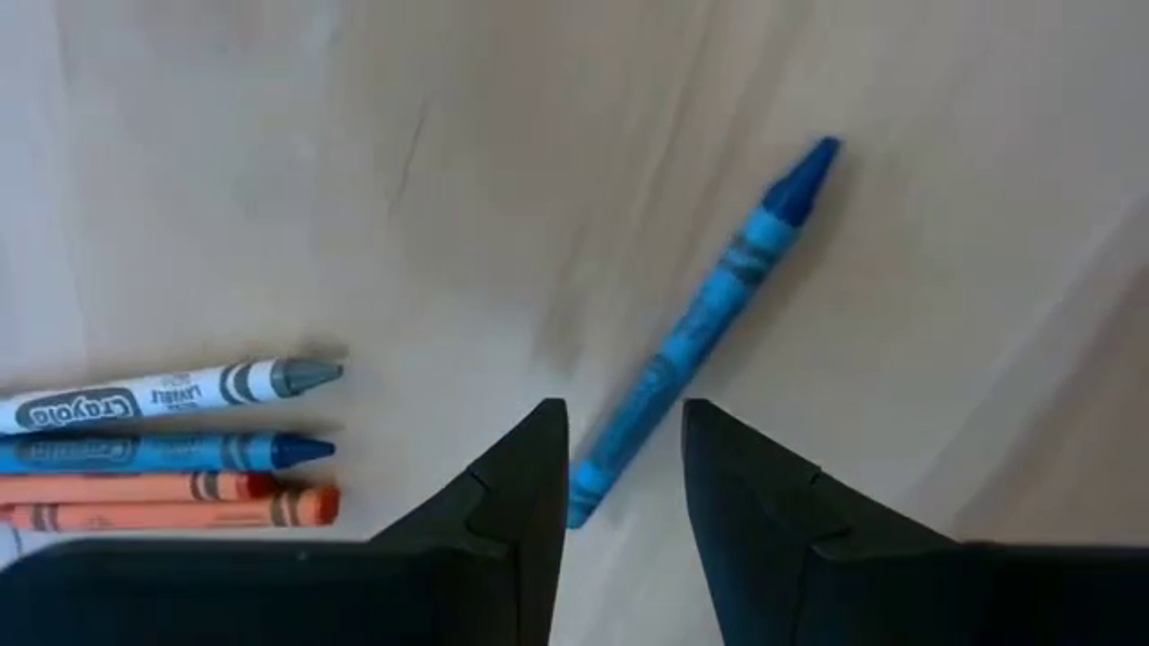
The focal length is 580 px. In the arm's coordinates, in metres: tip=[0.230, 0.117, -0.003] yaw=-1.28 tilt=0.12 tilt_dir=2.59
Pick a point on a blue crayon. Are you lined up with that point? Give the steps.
Blue crayon: at (717, 320)
Where the gripper would land: (632, 410)
Gap right in the image ~ 0.015 m
Gap up in the image ~ 0.021 m
Image right, in the arm's axes = (cos(yaw), sin(yaw)) = (cos(-1.28), sin(-1.28)) = (0.287, -0.958)
Image up, in the arm's axes = (-sin(yaw), cos(yaw)) = (0.958, 0.287)
Move = gap right * image right + gap up * image up = 0.015 * (0.287, -0.958) + 0.021 * (0.958, 0.287) = (0.024, -0.008) m
Target = tip + move = (0.230, 0.117) + (0.024, -0.008) = (0.254, 0.109) m
Distance to move = sqrt(0.024**2 + (-0.008)**2) = 0.025 m
Lined up (within 0.02 m)? 0.025 >= 0.02, so no
